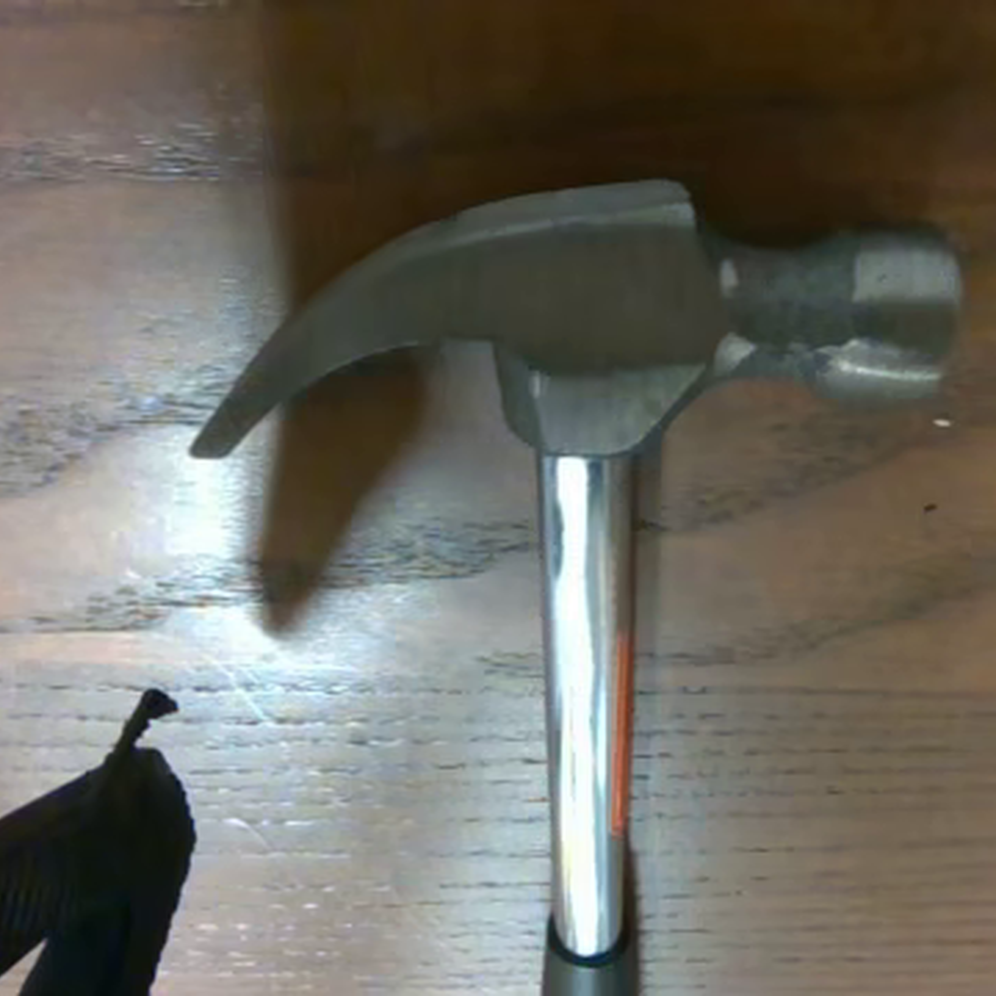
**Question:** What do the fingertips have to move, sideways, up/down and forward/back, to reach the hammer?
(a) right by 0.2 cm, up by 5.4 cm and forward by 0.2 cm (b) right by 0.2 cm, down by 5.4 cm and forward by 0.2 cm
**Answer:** (a) right by 0.2 cm, up by 5.4 cm and forward by 0.2 cm

